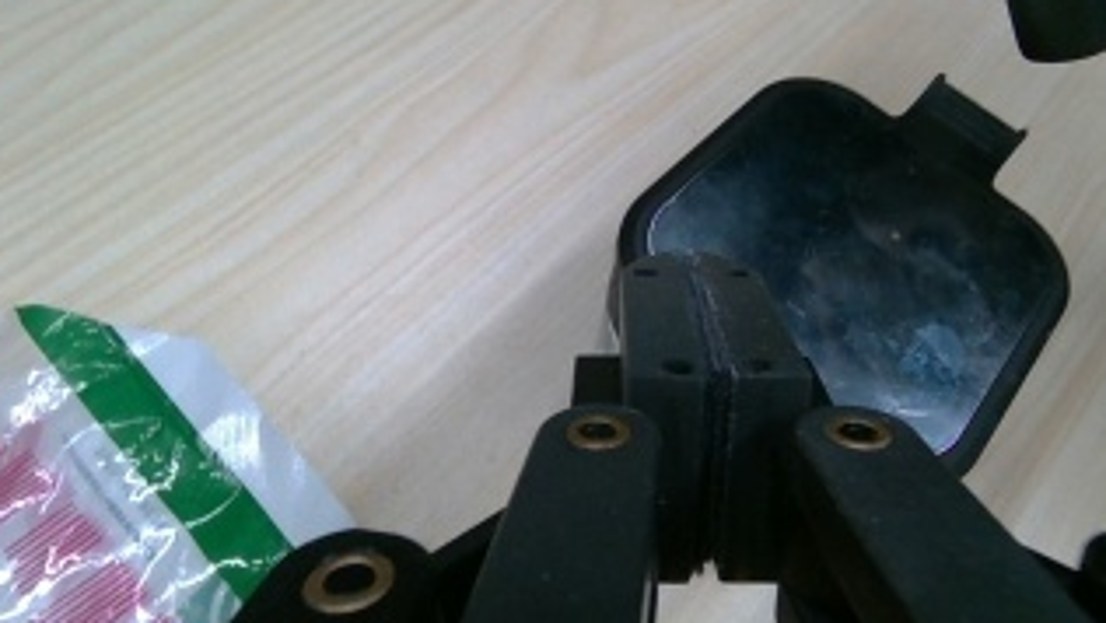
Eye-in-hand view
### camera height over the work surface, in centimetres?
It's 19.9 centimeters up.

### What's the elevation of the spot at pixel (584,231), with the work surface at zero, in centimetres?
It's 0.0 centimeters up.

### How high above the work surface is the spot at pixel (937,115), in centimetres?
It's 9.0 centimeters up.

